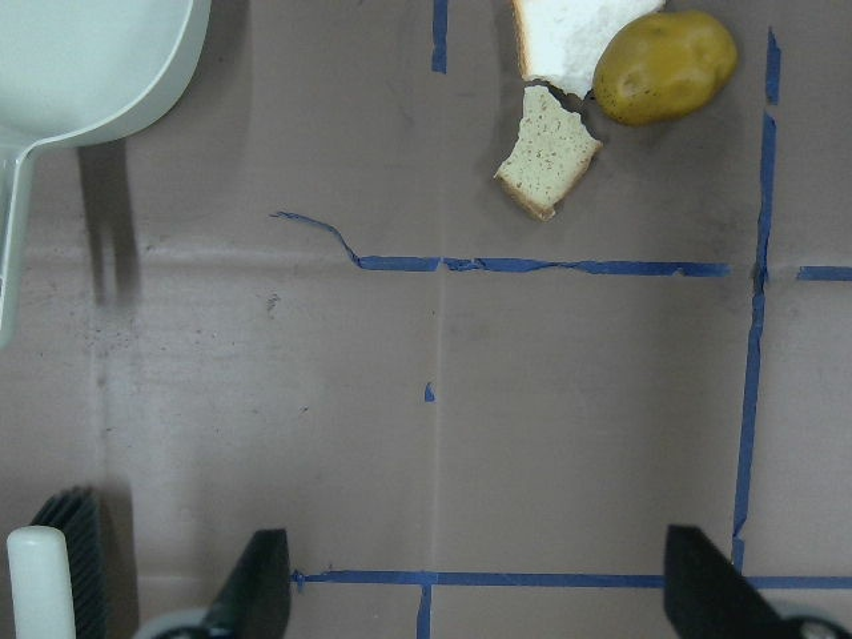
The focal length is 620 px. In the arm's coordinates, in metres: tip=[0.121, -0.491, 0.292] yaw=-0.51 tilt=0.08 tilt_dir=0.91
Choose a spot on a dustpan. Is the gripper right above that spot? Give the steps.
Dustpan: at (93, 69)
Spot straight below the gripper: (442, 383)
Offset right in the image: about -0.240 m
Offset up in the image: about 0.228 m
Image right, in the arm's axes = (cos(yaw), sin(yaw)) = (cos(-0.51), sin(-0.51)) = (0.873, -0.488)
Image up, in the arm's axes = (-sin(yaw), cos(yaw)) = (0.488, 0.873)
Move = offset right * image right + offset up * image up = -0.240 * (0.873, -0.488) + 0.228 * (0.488, 0.873) = (-0.098, 0.316) m
New position = tip + move = (0.121, -0.491) + (-0.098, 0.316) = (0.023, -0.175) m
Distance to move = sqrt((-0.098)^2 + 0.316^2) = 0.331 m
Lined up (within 0.02 m)? 0.331 >= 0.02, so no
